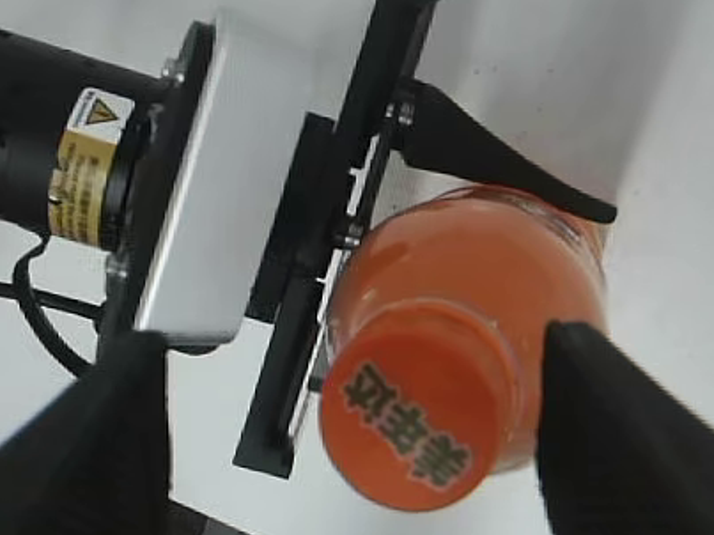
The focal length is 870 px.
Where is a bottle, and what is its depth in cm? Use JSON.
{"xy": [450, 293], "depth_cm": 15.9}
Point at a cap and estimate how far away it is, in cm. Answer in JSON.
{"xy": [419, 403], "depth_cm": 14.0}
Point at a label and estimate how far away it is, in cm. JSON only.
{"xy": [100, 116], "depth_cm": 25.4}
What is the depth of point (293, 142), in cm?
19.0
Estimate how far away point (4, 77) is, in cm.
25.4
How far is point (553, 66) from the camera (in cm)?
34.9
